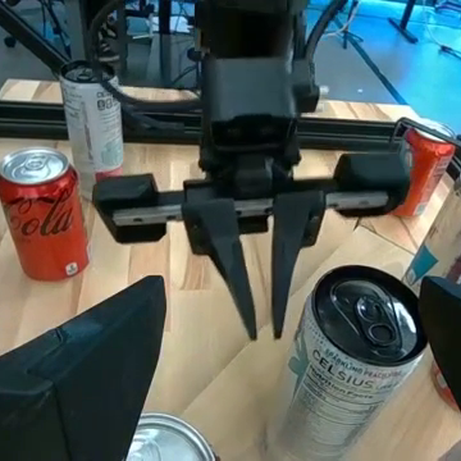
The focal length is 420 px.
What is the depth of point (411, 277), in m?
0.39
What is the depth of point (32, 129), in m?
0.59
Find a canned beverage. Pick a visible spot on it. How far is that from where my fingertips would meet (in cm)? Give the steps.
Where the fingertips would meet: at (304, 298), depth ≈ 10.9 cm
Canned beverage: at (355, 352), depth ≈ 17.2 cm
Forward = object depth − fingertip depth = 17.2 − 10.9 = 6.3 cm
Right of the fingertips ≈ 2.7 cm
Down from the fingertips ≈ 3.4 cm
Total distance = √(forward² + right² + down²) = √(6.3² + 2.7² + 3.4²) = 7.7 cm
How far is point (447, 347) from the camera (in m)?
0.09
